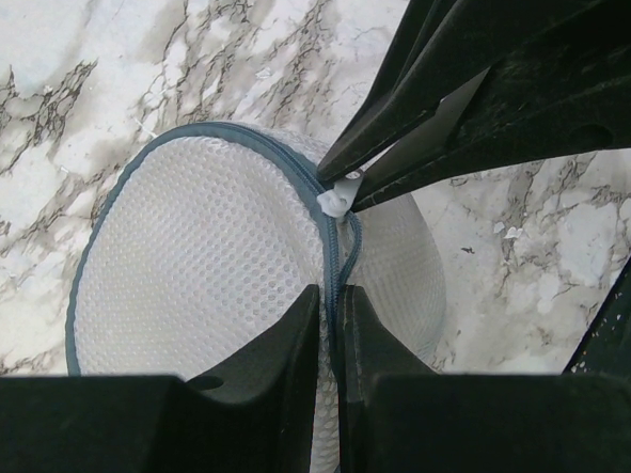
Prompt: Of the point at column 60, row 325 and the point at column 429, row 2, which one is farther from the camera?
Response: point at column 60, row 325

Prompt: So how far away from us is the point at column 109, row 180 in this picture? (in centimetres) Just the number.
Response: 31.9

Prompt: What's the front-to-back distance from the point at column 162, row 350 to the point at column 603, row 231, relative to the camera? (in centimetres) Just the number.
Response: 10.5

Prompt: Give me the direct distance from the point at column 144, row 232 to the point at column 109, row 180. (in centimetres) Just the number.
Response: 14.3

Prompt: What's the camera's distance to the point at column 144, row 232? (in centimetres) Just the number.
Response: 19.6

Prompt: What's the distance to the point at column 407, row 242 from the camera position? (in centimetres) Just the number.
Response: 18.4

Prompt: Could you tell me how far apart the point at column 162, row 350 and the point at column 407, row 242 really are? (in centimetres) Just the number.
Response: 10.6

